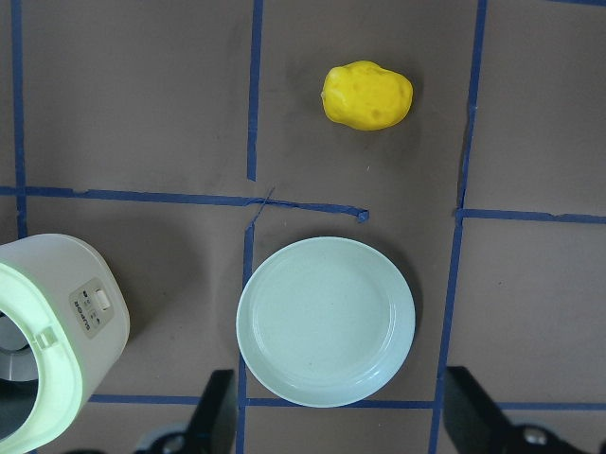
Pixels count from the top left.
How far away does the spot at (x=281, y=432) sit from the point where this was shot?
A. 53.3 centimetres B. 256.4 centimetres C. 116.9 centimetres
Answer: A
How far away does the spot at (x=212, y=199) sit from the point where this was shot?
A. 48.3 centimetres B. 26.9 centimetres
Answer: A
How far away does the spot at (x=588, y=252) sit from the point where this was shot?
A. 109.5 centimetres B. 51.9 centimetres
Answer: B
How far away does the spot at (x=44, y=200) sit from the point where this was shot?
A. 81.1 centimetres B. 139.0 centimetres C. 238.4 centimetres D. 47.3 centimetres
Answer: D
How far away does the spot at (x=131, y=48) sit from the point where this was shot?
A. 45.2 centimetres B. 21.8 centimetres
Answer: A
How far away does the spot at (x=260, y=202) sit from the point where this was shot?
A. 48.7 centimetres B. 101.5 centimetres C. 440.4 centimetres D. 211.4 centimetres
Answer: A
